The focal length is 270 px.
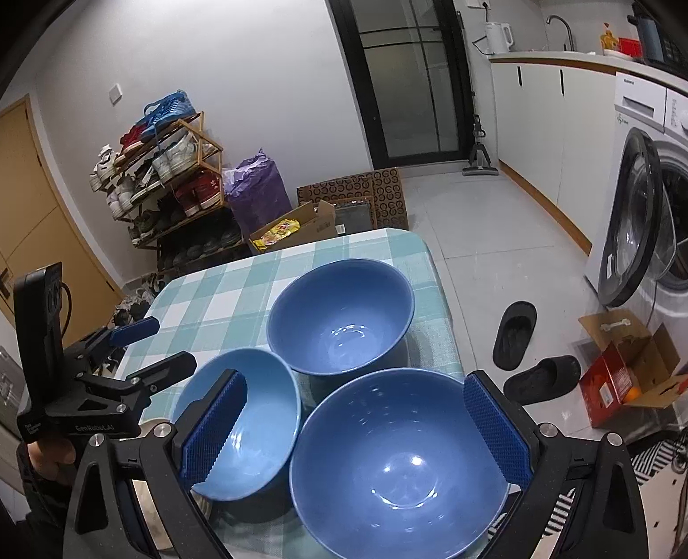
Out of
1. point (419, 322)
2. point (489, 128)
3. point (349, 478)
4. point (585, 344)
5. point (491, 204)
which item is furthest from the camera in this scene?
point (489, 128)

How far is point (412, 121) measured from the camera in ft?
5.260

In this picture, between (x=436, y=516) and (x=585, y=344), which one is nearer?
(x=436, y=516)

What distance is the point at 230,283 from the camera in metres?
0.558

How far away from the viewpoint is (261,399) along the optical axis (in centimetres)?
29.6

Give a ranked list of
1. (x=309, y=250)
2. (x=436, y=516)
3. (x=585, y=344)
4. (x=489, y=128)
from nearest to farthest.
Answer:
(x=436, y=516)
(x=309, y=250)
(x=585, y=344)
(x=489, y=128)

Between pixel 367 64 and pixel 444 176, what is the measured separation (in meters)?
0.959

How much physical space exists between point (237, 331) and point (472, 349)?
68.6 cm

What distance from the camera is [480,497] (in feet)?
0.473

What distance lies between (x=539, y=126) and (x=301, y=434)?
1.620 metres

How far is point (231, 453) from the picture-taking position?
255 millimetres

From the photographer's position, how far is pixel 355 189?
3.992 ft

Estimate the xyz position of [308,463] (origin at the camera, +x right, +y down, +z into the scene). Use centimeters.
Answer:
(-3.1, 14.9, 18.3)

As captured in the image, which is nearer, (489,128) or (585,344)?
(585,344)

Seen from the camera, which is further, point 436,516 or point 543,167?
point 543,167

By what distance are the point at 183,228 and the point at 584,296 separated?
1.961 meters

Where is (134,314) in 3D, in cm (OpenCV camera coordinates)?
(-131.2, 19.0, 131.2)

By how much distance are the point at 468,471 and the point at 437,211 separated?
1.422m

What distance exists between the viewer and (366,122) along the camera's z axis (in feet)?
5.305

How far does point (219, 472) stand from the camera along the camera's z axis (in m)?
0.220

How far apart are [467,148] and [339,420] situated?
1996 mm

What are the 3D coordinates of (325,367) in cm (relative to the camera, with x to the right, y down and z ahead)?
(-2.3, 10.8, 32.3)

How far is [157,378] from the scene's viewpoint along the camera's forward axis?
0.442ft
